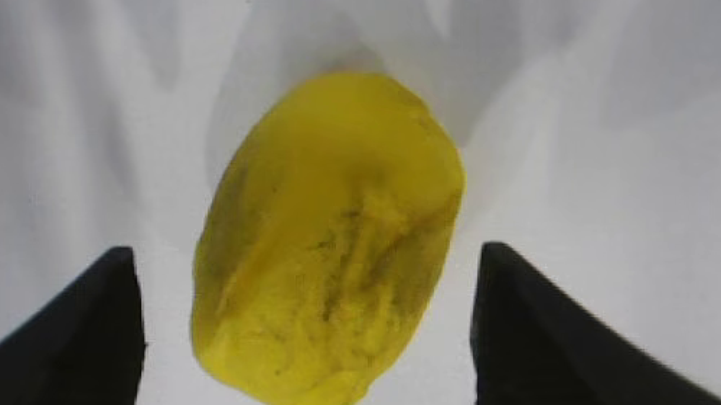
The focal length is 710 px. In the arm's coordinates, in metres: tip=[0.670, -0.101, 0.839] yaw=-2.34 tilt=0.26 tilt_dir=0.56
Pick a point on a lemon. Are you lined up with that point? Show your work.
Lemon: pixel (326, 244)
Spot straight below the gripper: (309, 277)
Offset right in the image ≈ 0.002 m
Offset up in the image ≈ 0.006 m
Image right, in the arm's axes = (cos(yaw), sin(yaw)) = (cos(-2.34), sin(-2.34)) = (-0.696, -0.718)
Image up, in the arm's axes = (-sin(yaw), cos(yaw)) = (0.718, -0.696)
Move = offset right · image right + offset up · image up = 0.002 · (-0.696, -0.718) + 0.006 · (0.718, -0.696) = (0.003, -0.006) m
New position = tip + move = (0.670, -0.101) + (0.003, -0.006) = (0.673, -0.107) m
Length of the move = √(0.003² + (-0.006)²) = 0.007 m
Lined up (within 0.02 m)? 0.007 < 0.02, so yes
